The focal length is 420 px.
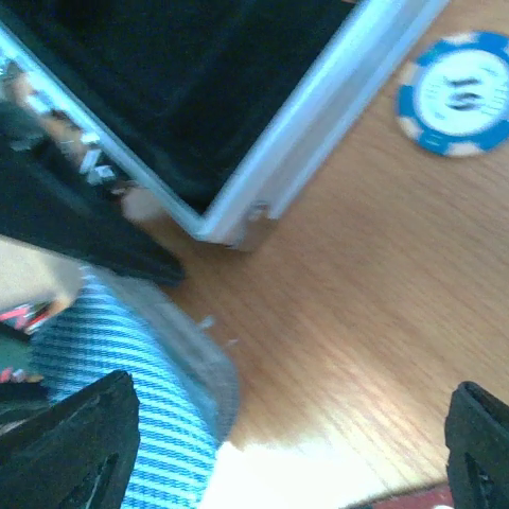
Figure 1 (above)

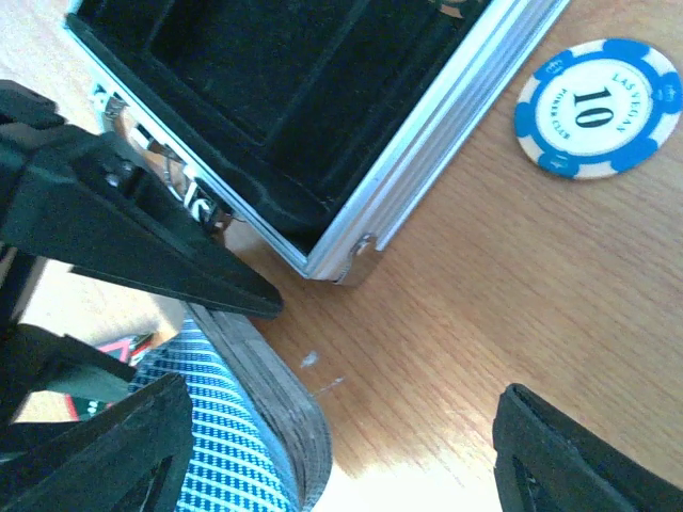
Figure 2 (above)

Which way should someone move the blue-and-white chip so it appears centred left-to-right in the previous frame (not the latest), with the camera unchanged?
left
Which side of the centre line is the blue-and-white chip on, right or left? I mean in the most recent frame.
right
